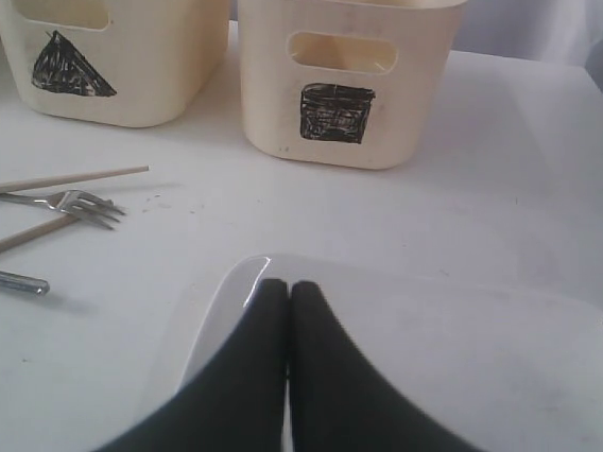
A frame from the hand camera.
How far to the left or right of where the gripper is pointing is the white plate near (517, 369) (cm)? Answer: 13.5 cm right, approximately.
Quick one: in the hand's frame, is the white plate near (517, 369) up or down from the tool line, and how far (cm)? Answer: Move 14.2 cm down.
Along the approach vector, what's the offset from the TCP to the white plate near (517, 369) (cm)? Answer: The white plate near (517, 369): 14.5 cm.
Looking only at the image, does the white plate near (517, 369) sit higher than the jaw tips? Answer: No.
